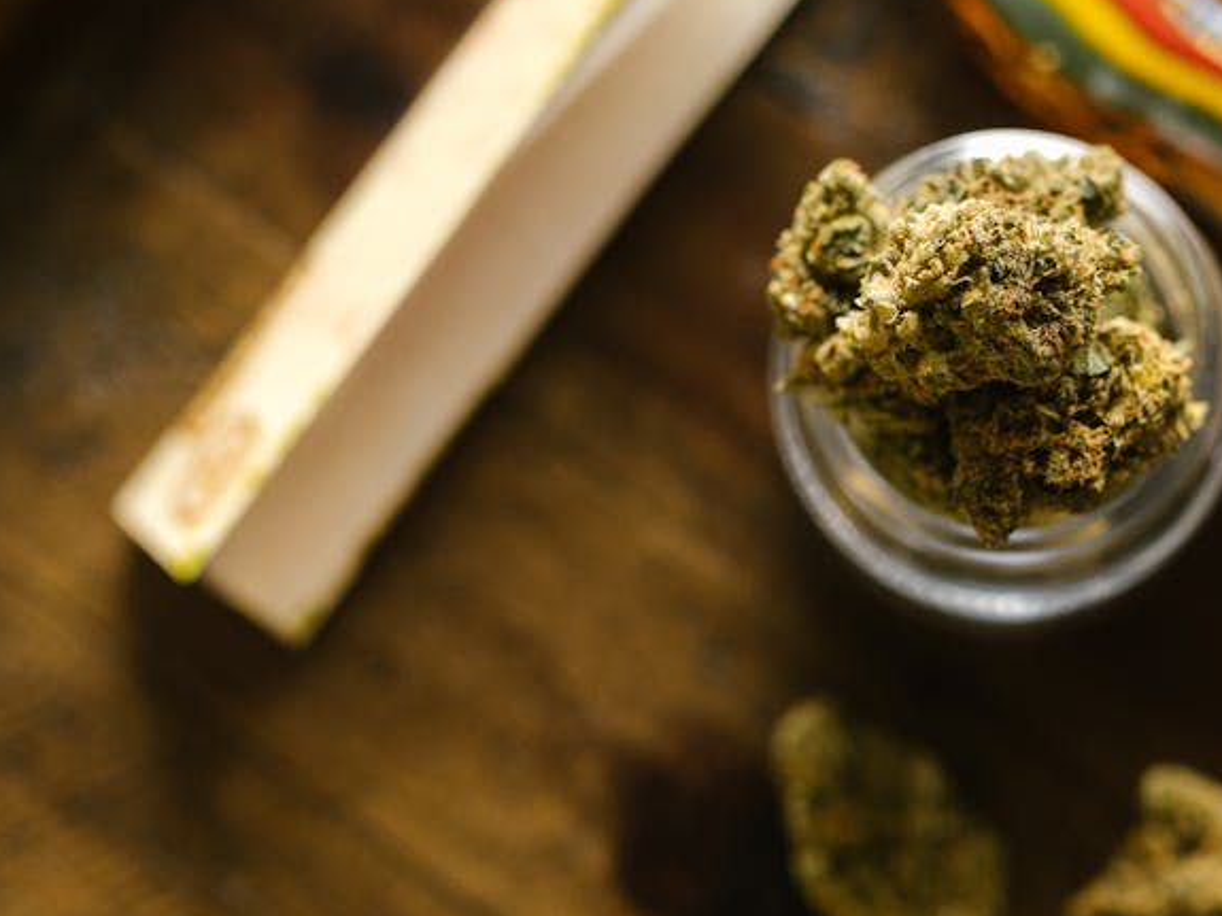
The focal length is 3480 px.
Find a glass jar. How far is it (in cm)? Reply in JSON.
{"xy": [1057, 543], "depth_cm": 33.0}
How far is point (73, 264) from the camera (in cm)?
37.9
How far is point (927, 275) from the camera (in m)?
0.293
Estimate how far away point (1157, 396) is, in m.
0.301
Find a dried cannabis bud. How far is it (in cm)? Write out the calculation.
Pixel: (982, 336)
Edge pixels: (793, 211), (1167, 451)
Size in the image = sqrt((1167 - 793)^2 + (451 - 211)^2) = 444 px
Real size: about 3.8 cm
Distance = focal length * real size / size in the image = 3480 * 3.8 / 444 = 29.8 cm
